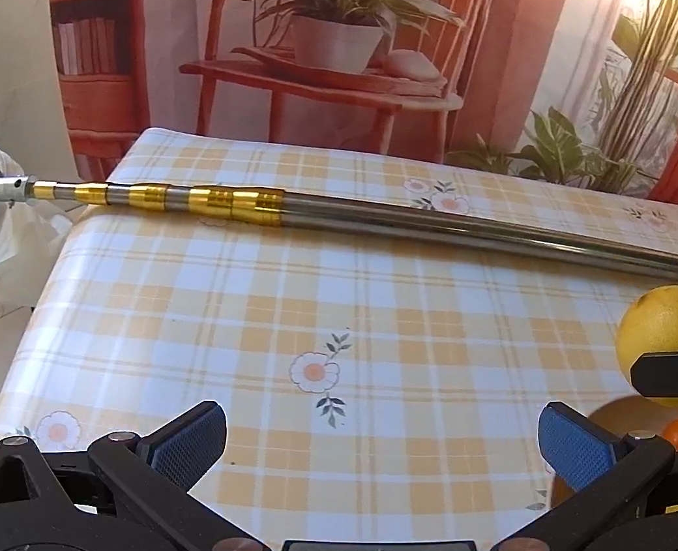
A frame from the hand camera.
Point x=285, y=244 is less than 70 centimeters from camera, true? Yes
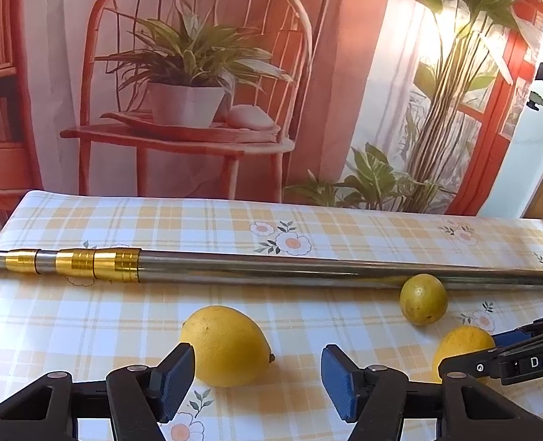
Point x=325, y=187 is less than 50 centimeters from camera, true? No
